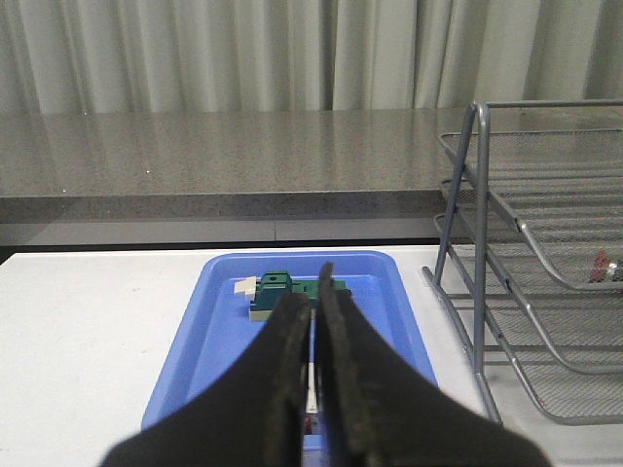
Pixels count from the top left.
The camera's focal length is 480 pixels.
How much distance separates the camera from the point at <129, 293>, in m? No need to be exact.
0.66 metres
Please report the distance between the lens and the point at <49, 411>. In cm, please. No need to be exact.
47 centimetres
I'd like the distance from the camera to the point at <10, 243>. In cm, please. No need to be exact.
78 centimetres
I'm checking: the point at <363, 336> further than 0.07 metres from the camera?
Yes
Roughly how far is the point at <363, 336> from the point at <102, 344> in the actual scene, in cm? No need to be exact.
55 centimetres
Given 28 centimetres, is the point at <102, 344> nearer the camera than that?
No
